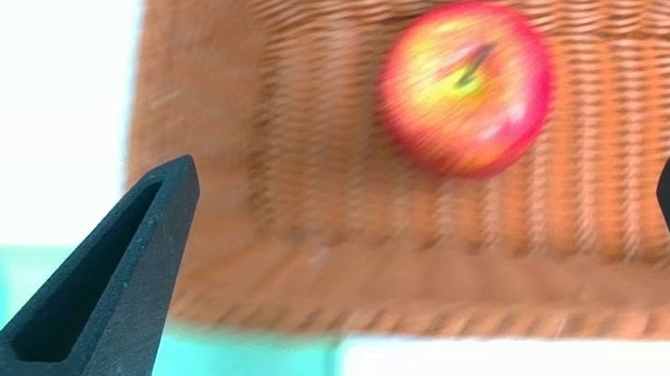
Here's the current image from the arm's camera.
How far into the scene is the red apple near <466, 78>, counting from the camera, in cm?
26 centimetres
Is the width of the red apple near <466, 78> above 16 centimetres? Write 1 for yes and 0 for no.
0
